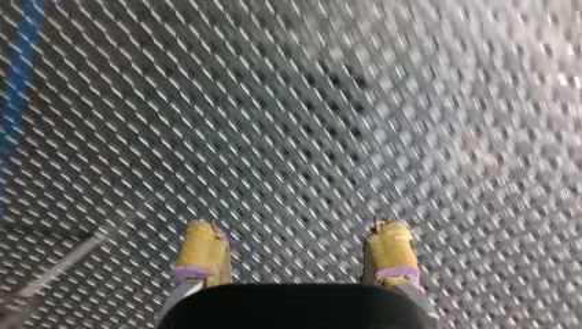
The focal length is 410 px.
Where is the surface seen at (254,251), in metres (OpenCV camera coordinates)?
(-0.035, 0.070, 0.382)

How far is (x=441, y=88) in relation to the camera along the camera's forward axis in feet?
1.035

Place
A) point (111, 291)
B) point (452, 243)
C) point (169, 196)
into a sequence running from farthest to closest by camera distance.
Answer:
point (111, 291)
point (169, 196)
point (452, 243)

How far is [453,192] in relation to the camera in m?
0.339

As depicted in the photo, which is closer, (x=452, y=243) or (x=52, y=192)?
(x=452, y=243)

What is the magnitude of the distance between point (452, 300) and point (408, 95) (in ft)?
0.616

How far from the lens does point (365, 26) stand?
30.8 cm

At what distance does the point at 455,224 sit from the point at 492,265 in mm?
50

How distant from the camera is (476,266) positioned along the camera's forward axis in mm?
356

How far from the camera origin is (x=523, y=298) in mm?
359

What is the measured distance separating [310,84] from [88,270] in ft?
0.944

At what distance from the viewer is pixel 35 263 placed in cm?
42.1

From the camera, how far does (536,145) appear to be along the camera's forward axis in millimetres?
319

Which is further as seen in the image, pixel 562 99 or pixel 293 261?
pixel 293 261

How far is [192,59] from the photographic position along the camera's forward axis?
33.5 centimetres

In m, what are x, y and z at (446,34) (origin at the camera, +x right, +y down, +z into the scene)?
(0.112, -0.103, 0.303)

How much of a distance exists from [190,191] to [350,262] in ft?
0.519

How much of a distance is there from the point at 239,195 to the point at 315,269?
9.7 centimetres

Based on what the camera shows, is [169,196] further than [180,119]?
Yes

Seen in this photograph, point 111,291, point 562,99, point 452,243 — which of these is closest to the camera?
point 562,99

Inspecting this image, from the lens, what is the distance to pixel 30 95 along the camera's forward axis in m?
0.364

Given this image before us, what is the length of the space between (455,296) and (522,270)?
0.195ft

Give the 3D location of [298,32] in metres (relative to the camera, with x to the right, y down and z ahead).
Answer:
(0.004, -0.110, 0.316)
